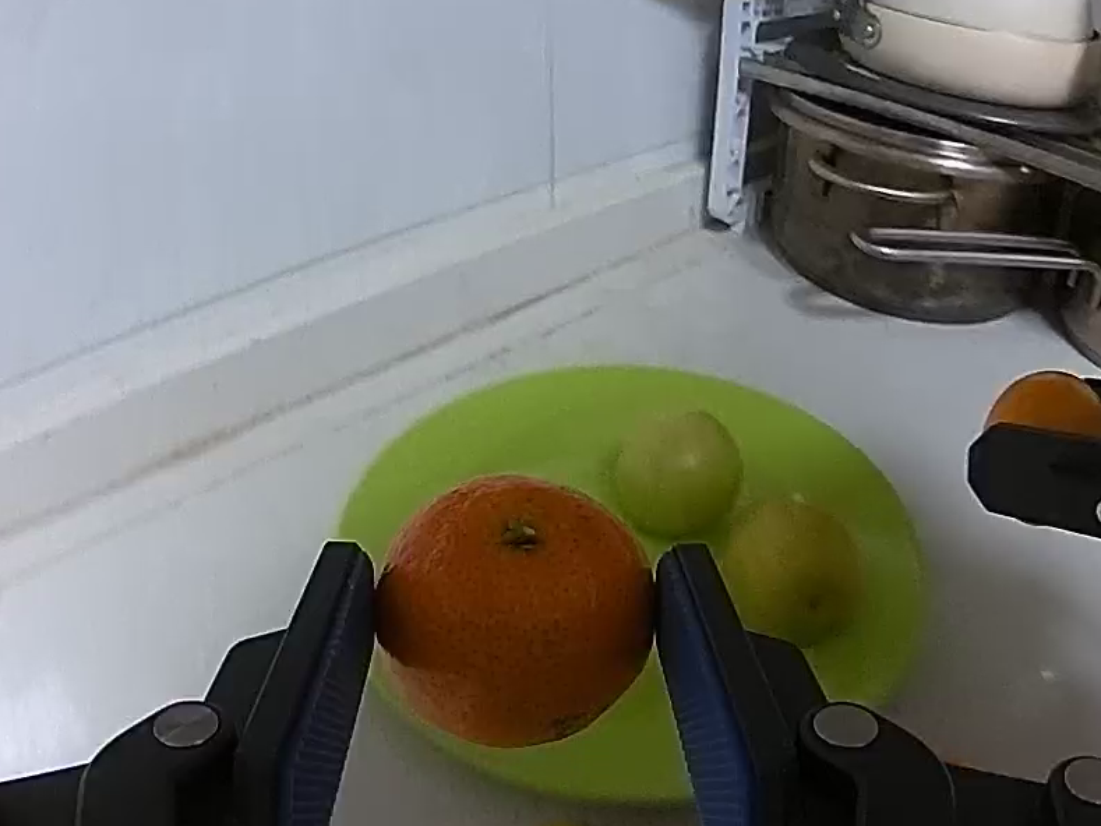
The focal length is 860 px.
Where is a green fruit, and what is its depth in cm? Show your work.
Position in the image: (678, 470)
Opposite edges: (610, 488), (743, 467)
Size in pixels = sqrt((743 - 610)^2 + (488 - 467)^2) = 135 px
Real size: about 5.2 cm
Distance from the camera = focal length * real size / size in pixels = 860 * 5.2 / 135 = 33.1 cm
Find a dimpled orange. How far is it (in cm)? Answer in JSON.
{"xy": [514, 628], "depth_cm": 10.5}
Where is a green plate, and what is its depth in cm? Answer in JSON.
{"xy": [874, 516], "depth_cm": 31.2}
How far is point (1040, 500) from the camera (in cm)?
13.8
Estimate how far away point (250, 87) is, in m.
0.344
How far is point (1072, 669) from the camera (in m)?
0.256
